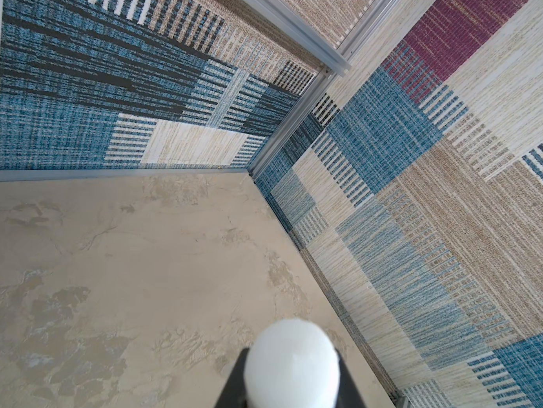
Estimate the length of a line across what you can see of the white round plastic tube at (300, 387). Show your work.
Real span ≈ 2.3 cm
Endpoints: (246, 387), (338, 387)
Span in pixels = 338 - 246 = 92 px
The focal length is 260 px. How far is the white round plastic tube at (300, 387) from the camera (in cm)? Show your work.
Depth = focal length × real span / span in pixels = 260 × 2.3 / 92 = 6.5 cm
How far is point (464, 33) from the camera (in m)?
0.521
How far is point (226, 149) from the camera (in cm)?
70.9
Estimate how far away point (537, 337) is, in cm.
52.0
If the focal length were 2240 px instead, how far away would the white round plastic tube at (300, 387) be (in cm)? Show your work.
Depth = focal length × real span / span in pixels = 2240 × 2.3 / 92 = 56.0 cm
